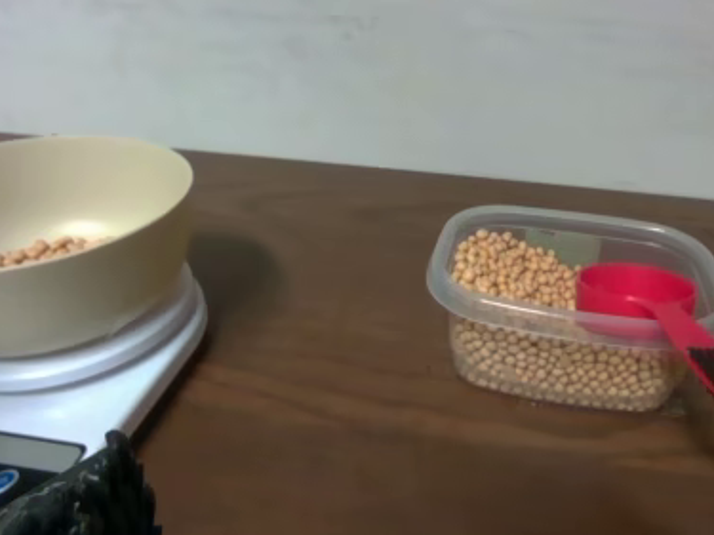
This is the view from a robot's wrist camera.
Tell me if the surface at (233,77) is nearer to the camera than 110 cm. yes
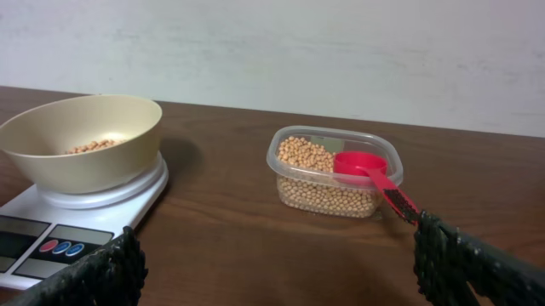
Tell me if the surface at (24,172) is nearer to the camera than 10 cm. no
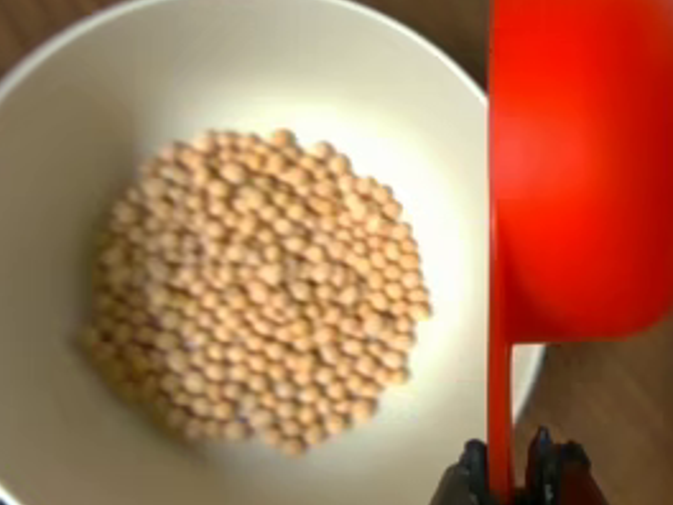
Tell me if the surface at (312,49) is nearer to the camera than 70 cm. yes
